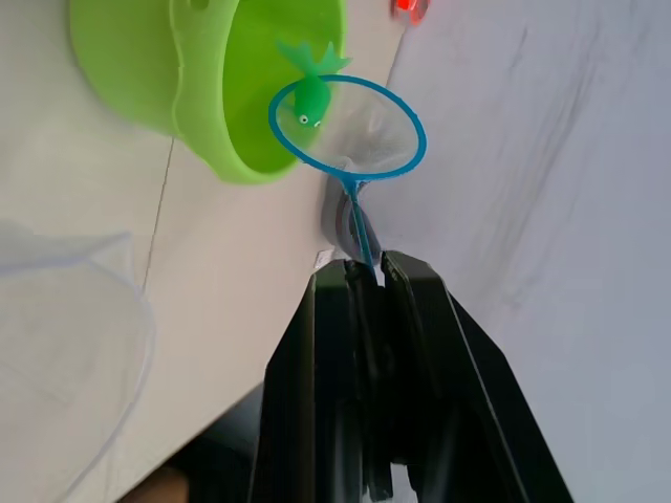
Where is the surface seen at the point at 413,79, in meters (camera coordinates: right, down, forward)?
(0.122, -0.262, 0.645)

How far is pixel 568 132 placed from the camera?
57.3 cm

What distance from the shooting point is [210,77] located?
0.17 meters

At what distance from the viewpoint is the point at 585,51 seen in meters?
0.55

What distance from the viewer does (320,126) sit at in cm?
20.6

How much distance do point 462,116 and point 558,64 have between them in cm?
14.0

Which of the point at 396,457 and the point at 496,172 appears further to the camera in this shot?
the point at 496,172

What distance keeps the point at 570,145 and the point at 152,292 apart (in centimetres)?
56.6

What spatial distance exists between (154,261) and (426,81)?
19.79 inches

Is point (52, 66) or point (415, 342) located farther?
point (52, 66)

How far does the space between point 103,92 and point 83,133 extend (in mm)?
25

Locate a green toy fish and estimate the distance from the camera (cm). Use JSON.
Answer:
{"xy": [311, 96], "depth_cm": 20.5}

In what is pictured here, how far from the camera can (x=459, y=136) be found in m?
0.63

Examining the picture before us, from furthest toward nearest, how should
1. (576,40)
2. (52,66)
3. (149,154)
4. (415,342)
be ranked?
(576,40), (149,154), (52,66), (415,342)

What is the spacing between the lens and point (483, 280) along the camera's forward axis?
0.65 m

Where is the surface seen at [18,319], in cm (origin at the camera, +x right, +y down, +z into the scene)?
(-18.4, 4.2, 23.7)

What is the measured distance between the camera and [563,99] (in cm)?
56.8

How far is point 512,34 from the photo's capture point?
57.9cm
